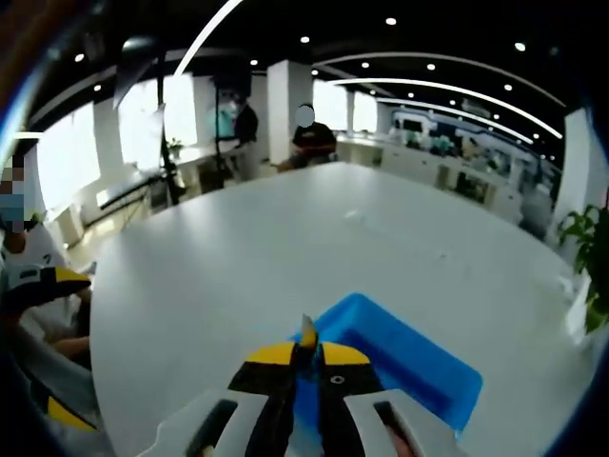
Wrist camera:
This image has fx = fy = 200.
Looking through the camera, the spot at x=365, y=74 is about 3319 mm away.
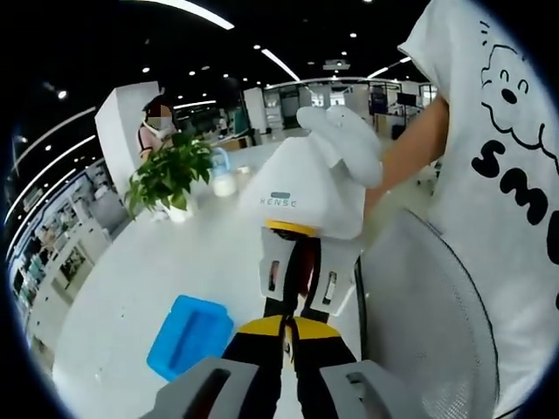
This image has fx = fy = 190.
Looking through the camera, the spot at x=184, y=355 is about 242 mm away.
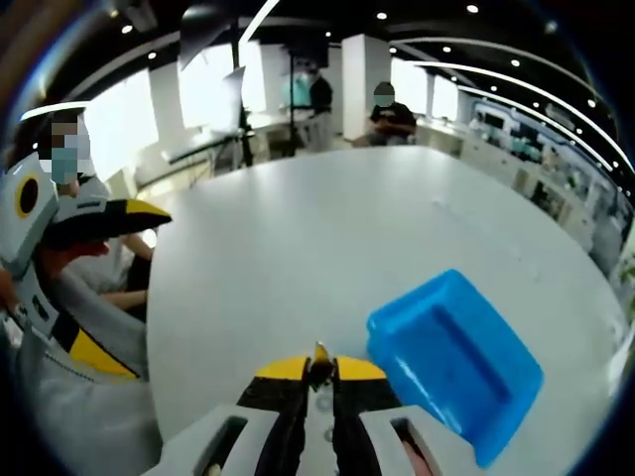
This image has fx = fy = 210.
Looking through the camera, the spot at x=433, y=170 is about 596 mm away.
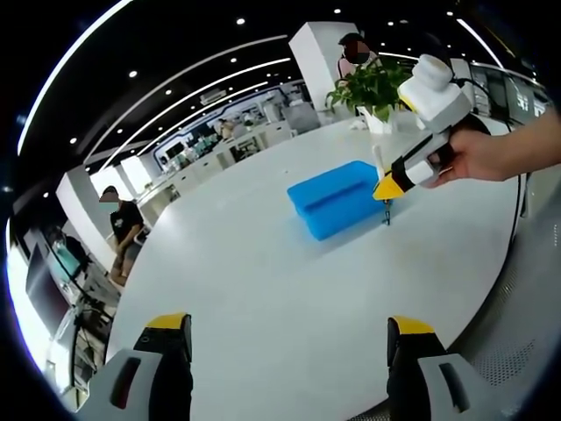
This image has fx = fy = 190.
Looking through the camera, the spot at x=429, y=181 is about 169 mm away.
